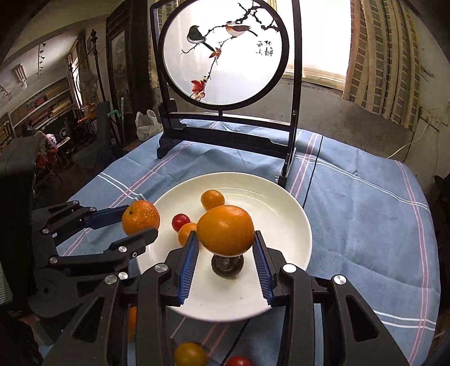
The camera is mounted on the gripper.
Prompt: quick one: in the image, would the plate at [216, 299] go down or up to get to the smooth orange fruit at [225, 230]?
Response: Up

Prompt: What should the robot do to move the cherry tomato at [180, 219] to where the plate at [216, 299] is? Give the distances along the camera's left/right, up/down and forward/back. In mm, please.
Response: 57 mm to the right, then 92 mm down, then 70 mm back

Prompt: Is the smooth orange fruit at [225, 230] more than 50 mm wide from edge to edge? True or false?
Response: False

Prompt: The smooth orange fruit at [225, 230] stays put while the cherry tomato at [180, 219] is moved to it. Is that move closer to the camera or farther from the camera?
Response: Closer

